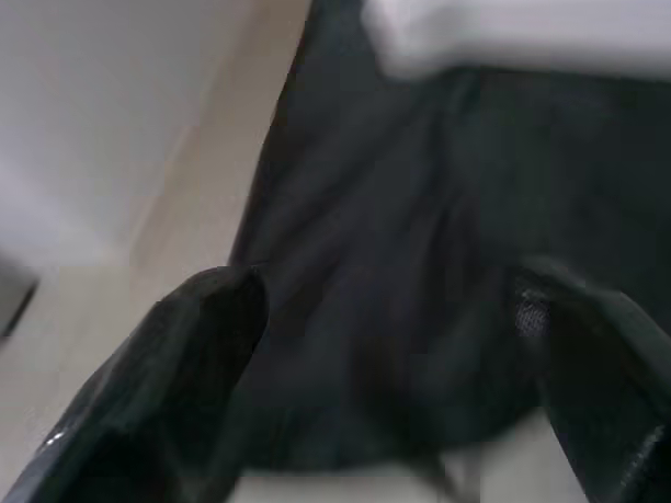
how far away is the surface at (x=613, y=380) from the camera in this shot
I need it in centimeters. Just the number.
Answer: 6.7
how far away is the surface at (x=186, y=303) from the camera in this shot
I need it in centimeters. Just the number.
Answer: 7.2
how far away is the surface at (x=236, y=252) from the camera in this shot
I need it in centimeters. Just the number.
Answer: 21.3
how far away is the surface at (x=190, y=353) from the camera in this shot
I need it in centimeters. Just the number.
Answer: 6.6
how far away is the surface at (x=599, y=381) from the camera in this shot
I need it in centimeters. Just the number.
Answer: 7.0
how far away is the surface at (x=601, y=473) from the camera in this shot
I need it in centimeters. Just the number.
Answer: 6.9
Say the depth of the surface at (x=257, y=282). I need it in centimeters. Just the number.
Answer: 9.9
